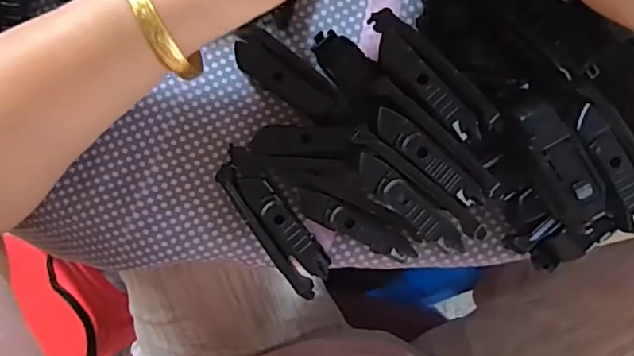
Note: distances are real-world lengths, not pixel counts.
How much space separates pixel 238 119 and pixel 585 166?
175 mm

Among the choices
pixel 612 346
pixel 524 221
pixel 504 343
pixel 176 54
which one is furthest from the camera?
pixel 504 343

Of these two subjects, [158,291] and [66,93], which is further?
[158,291]

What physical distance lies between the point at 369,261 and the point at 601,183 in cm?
12.0

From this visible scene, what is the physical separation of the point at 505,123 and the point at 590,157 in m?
0.041

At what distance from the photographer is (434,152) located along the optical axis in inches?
9.85

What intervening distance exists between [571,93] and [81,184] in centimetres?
25.5

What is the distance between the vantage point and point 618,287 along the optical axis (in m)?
0.397

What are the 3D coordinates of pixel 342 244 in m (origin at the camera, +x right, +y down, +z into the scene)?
(0.014, 0.036, 0.290)

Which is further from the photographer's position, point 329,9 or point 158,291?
point 158,291

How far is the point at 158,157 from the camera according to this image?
0.291 meters

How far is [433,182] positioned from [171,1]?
139 mm

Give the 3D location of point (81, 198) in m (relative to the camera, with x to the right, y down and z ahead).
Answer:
(-0.129, 0.011, 0.292)

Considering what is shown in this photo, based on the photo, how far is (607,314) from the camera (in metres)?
0.394

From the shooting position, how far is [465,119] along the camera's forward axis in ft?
0.811

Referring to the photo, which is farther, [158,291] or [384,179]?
[158,291]

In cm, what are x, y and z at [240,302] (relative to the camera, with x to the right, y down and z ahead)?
(-5.8, 9.3, 40.2)

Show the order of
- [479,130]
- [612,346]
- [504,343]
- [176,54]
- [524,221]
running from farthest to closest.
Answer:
1. [504,343]
2. [612,346]
3. [524,221]
4. [479,130]
5. [176,54]

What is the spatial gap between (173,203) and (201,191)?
0.016 m

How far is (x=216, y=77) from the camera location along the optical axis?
0.293 meters

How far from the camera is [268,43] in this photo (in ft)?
0.905

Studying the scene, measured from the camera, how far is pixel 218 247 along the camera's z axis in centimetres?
28.9

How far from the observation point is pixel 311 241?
0.889 feet
